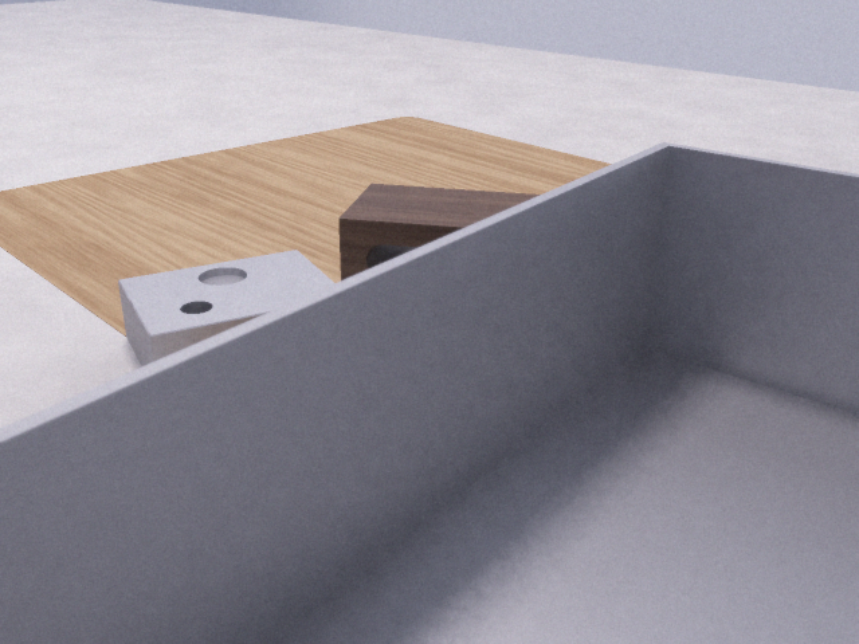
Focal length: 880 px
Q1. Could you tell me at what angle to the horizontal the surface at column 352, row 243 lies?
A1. Roughly 90°.

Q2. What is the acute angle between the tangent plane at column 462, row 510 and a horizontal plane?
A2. Roughly 0°.

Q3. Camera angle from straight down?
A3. Roughly 65°.

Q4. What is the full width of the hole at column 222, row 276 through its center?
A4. Roughly 2 centimetres.

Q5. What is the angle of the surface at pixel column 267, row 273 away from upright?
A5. Roughly 90°.

